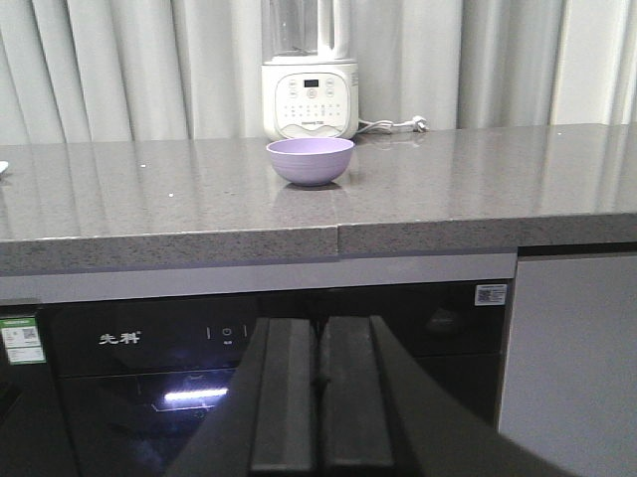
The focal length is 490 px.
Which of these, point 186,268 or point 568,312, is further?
point 568,312

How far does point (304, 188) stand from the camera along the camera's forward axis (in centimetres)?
73.8

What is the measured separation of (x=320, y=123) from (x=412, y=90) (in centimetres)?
31.0

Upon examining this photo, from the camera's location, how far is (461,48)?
45.64 inches

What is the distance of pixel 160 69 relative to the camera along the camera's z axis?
1.125 meters

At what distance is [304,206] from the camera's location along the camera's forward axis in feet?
2.153

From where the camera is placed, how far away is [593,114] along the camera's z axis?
120.3 centimetres

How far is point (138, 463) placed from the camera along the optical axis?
70.3cm

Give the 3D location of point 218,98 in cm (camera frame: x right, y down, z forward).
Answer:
(-23.7, -29.0, 115.5)

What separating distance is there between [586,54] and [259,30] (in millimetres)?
757

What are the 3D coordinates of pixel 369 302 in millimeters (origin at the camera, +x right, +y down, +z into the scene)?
(64, 104, 635)

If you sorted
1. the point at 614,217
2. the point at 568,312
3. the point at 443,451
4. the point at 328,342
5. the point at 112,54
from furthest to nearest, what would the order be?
the point at 112,54 → the point at 568,312 → the point at 614,217 → the point at 328,342 → the point at 443,451

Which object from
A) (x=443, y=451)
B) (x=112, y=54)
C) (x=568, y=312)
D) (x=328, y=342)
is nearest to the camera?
(x=443, y=451)

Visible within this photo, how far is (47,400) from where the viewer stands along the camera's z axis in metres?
0.655

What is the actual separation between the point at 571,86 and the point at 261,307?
967 millimetres

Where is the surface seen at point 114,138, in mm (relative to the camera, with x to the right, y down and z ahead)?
(-486, -199, 1176)

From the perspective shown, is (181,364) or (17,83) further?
(17,83)

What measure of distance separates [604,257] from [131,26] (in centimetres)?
104.1

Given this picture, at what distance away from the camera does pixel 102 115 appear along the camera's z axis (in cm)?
115.4

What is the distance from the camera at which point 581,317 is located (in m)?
0.655

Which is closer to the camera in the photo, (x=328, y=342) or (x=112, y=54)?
(x=328, y=342)

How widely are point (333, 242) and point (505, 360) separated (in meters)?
0.296
